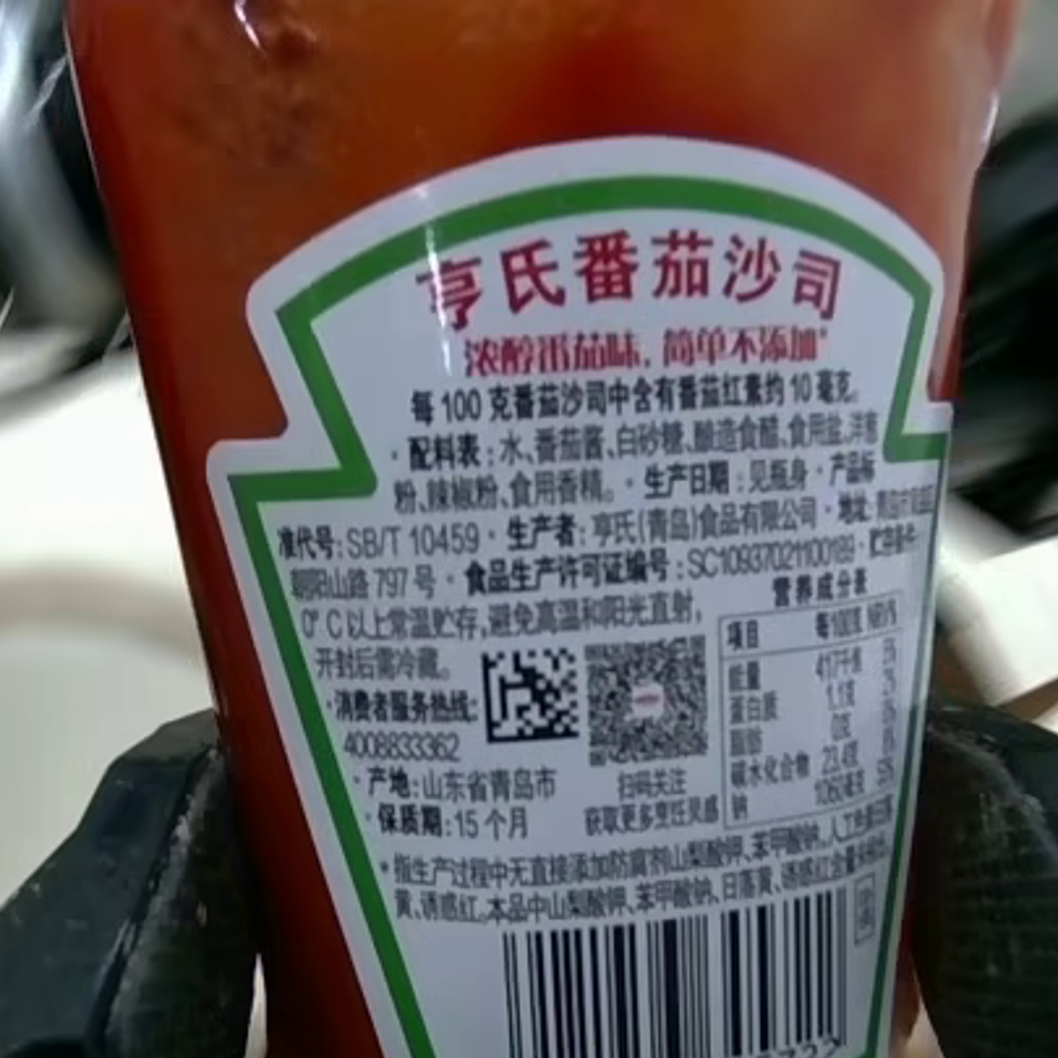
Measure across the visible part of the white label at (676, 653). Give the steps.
Actual size ≈ 4.6 cm
Edges: (263, 667), (926, 645)
Apparent size = √((926 - 263)² + (667 - 645)²) = 663 px
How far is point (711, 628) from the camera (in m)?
0.064
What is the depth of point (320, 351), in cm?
6.1
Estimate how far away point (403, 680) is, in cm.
6.4
